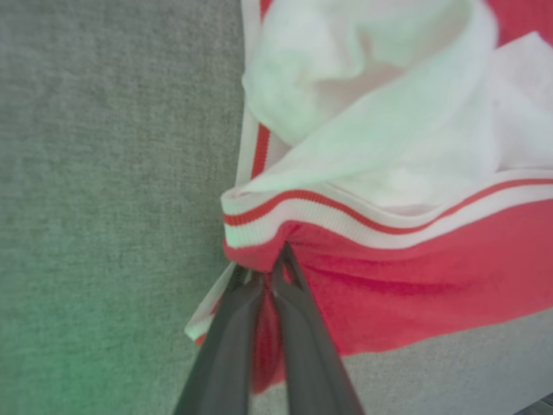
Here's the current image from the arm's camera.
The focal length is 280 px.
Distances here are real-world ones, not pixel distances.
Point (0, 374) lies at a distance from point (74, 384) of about 1.8 centimetres.
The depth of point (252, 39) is 7.2 centimetres.
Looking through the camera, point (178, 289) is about 8.0 centimetres away.
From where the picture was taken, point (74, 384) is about 7.8 centimetres away.
